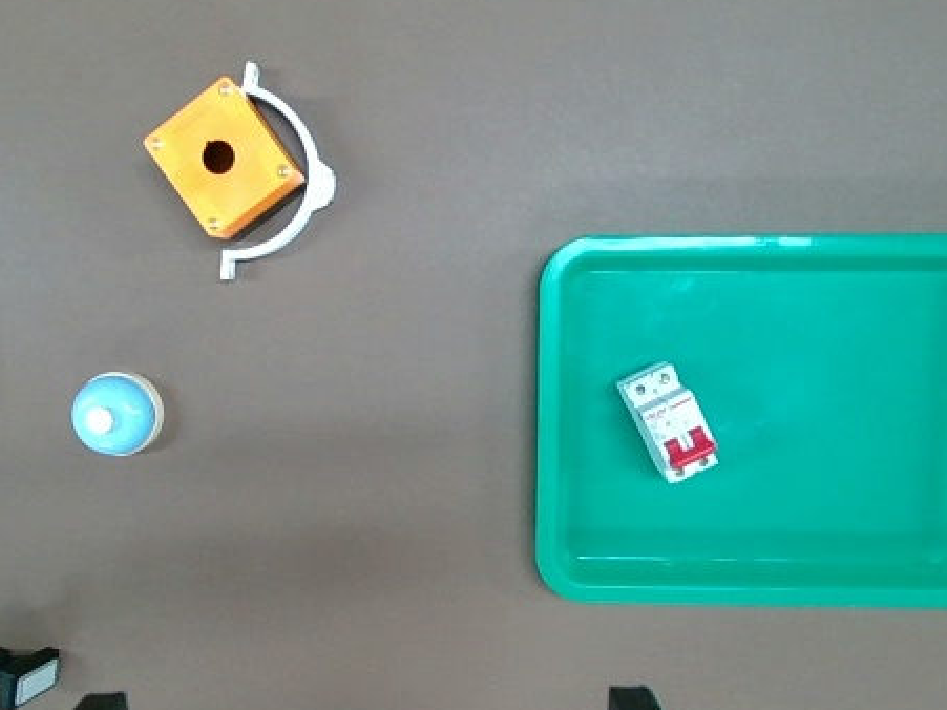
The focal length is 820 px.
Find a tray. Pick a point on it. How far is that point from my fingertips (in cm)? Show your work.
Where the fingertips would meet: pixel (369, 704), depth ~ 16.4 cm
Tray: pixel (853, 364), depth ~ 58.2 cm
Forward = object depth - fingertip depth = 58.2 - 16.4 = 41.8 cm
Right of the fingertips ~ 32.1 cm
Down from the fingertips ~ -9.2 cm
Distance = sqrt(forward**2 + right**2 + down**2) = sqrt(41.8**2 + 32.1**2 + (-9.2)**2) = 53.5 cm
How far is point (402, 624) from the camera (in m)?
0.63
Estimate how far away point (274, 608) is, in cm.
63.8
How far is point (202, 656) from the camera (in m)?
0.65
